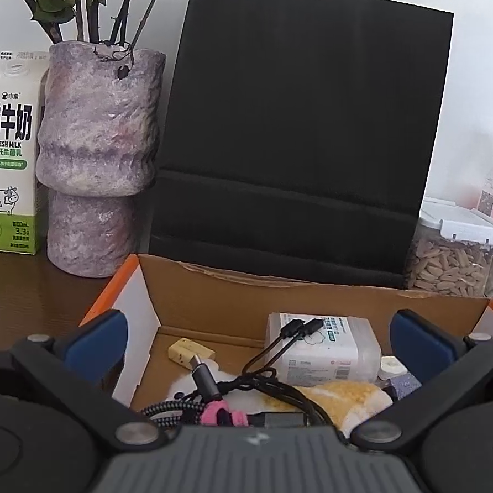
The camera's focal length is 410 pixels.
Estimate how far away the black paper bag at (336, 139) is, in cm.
38.0
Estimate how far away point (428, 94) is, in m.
0.345
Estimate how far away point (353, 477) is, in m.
0.048
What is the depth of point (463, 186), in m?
0.488
